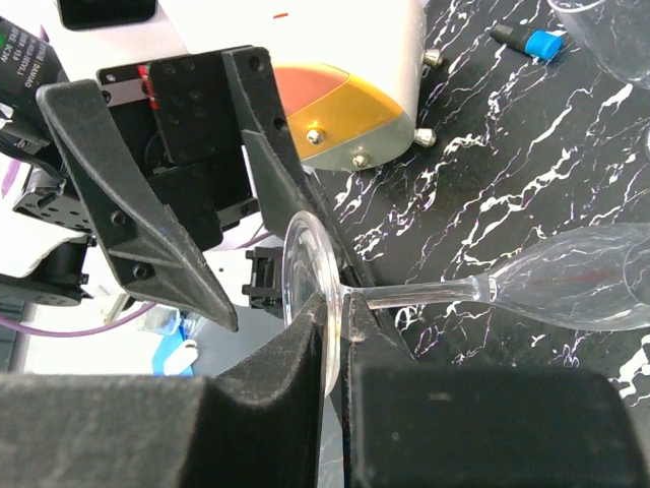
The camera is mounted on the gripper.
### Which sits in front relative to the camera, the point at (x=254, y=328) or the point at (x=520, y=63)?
point at (x=520, y=63)

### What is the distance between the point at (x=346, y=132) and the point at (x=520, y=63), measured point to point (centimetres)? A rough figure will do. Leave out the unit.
22

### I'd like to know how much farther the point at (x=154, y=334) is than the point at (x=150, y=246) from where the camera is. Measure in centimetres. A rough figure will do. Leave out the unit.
95

